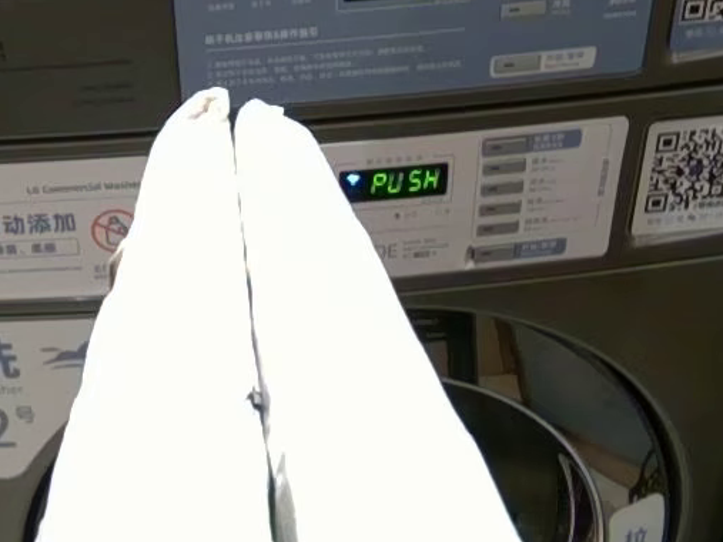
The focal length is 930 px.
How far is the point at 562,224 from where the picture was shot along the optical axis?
2.167 feet

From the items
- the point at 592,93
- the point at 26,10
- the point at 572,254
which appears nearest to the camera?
the point at 26,10

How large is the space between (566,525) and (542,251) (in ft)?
0.935

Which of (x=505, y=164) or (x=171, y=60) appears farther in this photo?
(x=505, y=164)

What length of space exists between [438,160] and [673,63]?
5.92 inches

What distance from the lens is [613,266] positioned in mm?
693

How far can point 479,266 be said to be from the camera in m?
0.663

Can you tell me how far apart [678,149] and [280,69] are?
269 millimetres

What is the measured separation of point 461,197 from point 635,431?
0.276 m

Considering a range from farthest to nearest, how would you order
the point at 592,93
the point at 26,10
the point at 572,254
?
1. the point at 572,254
2. the point at 592,93
3. the point at 26,10

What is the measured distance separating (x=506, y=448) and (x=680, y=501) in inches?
6.43

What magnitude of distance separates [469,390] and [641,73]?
0.260 m

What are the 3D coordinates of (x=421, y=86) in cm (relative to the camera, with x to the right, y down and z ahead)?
(3.3, -11.1, 57.7)

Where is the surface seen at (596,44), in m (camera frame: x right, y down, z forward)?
(0.136, -0.136, 0.592)

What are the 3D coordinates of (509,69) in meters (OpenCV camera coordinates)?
(0.085, -0.122, 0.585)

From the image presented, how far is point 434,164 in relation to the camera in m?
0.611

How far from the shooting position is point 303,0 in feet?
1.741

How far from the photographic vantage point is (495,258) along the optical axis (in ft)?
2.172

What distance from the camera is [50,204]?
22.55 inches

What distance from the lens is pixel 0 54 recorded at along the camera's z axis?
0.512 m

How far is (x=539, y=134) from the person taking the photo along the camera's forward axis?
61.8cm

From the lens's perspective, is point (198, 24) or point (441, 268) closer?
point (198, 24)

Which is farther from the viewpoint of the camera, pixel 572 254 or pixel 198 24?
pixel 572 254
